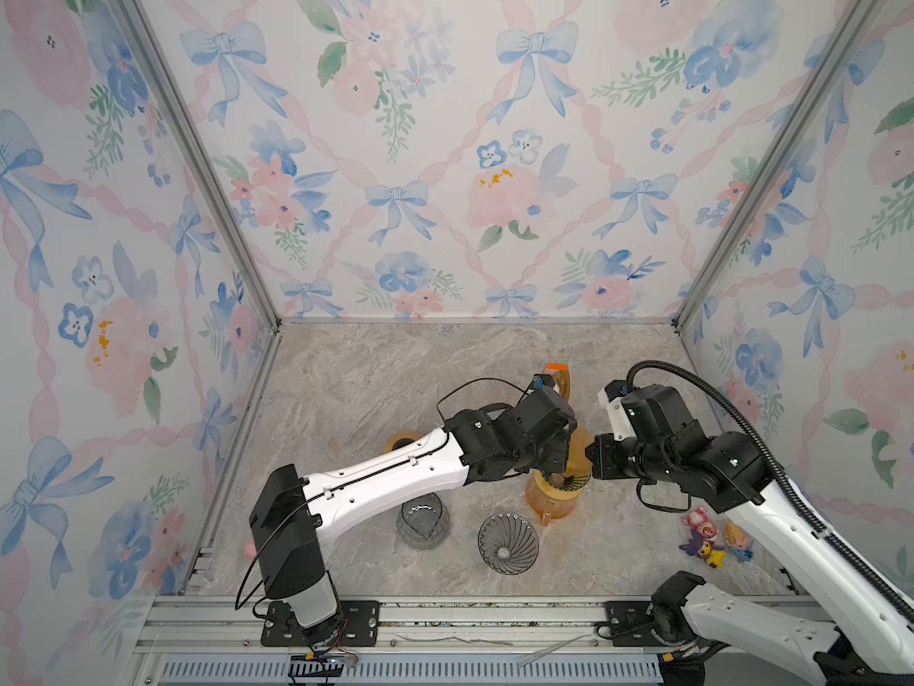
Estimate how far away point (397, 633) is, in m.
0.748
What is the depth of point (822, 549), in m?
0.421
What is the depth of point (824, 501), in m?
0.789
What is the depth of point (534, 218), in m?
1.040
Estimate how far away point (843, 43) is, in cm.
74.2
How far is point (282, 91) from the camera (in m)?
0.833
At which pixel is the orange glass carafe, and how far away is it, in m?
(548, 502), 0.834 m
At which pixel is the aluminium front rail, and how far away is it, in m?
(406, 641), 0.743 m
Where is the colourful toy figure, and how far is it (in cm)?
(701, 544), 82.3 cm
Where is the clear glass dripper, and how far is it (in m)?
(510, 545), 0.823 m
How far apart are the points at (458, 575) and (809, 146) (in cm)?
108.9
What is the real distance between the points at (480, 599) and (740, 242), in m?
1.015
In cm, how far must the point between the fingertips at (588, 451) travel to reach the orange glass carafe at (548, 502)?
16.4
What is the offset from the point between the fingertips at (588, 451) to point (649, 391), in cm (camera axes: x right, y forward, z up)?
2.6, -17.2, 11.4
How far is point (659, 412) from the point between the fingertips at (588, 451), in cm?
22.9
